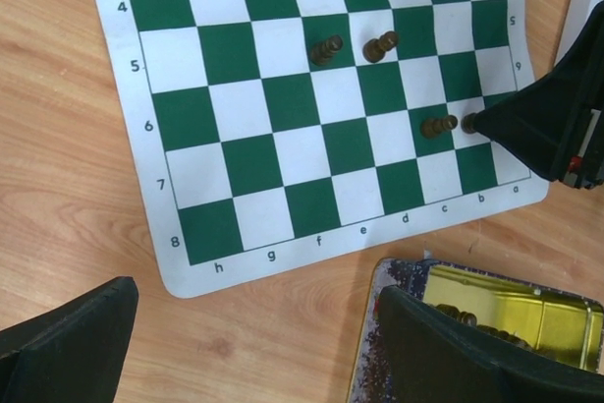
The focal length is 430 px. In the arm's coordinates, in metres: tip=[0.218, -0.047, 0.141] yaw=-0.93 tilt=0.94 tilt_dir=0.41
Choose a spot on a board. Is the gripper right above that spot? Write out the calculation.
Board: at (294, 174)
Going straight down, the gripper lands at: (195, 274)
Offset right in the image ≈ 0.067 m
Offset up in the image ≈ 0.070 m
Image right, in the arm's axes = (cos(yaw), sin(yaw)) = (cos(-0.93), sin(-0.93)) = (0.598, -0.802)
Image up, in the arm's axes = (-sin(yaw), cos(yaw)) = (0.802, 0.598)
Move = offset right × image right + offset up × image up = 0.067 × (0.598, -0.802) + 0.070 × (0.802, 0.598) = (0.096, -0.012) m
New position = tip + move = (0.218, -0.047) + (0.096, -0.012) = (0.314, -0.059) m
Length of the move = √(0.096² + (-0.012)²) = 0.097 m
Lined up (within 0.02 m)? 0.097 ≥ 0.02, so no
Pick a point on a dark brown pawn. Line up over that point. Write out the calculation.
Dark brown pawn: at (326, 49)
Going straight down, the gripper lands at: (195, 274)
Offset right in the image ≈ 0.078 m
Offset up in the image ≈ 0.149 m
Image right, in the arm's axes = (cos(yaw), sin(yaw)) = (cos(-0.93), sin(-0.93)) = (0.598, -0.802)
Image up, in the arm's axes = (-sin(yaw), cos(yaw)) = (0.802, 0.598)
Move = offset right × image right + offset up × image up = 0.078 × (0.598, -0.802) + 0.149 × (0.802, 0.598) = (0.166, 0.027) m
New position = tip + move = (0.218, -0.047) + (0.166, 0.027) = (0.384, -0.020) m
Length of the move = √(0.166² + 0.027²) = 0.168 m
Lined up to begin with (within 0.02 m)? 0.168 ≥ 0.02, so no
